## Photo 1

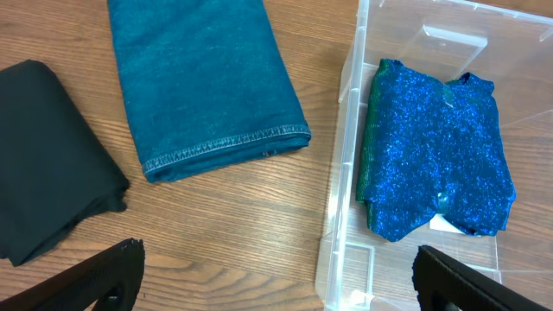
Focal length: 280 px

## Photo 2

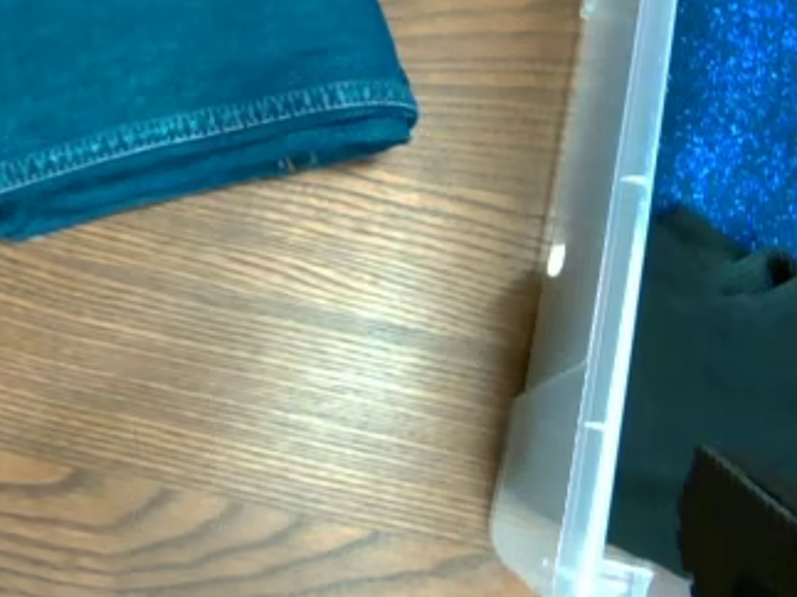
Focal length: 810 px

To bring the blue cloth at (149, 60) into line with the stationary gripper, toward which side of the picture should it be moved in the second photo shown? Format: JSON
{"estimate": "right"}
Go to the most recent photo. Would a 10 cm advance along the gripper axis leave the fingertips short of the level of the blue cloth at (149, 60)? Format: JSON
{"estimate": true}
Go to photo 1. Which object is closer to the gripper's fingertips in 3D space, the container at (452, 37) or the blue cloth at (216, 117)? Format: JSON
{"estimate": "blue cloth"}
